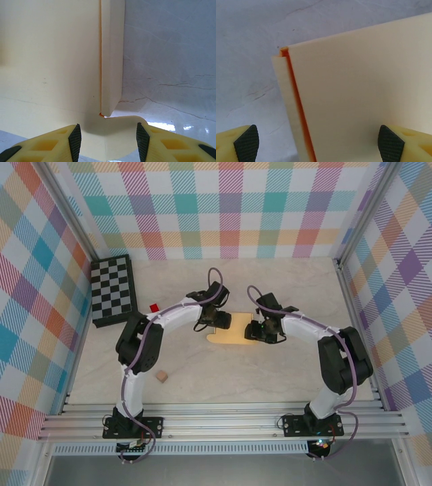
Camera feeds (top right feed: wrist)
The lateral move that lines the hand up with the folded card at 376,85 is 1.3in right.
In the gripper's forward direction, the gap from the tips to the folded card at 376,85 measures 0.5in.
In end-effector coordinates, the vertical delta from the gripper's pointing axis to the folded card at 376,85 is 0.9in up.
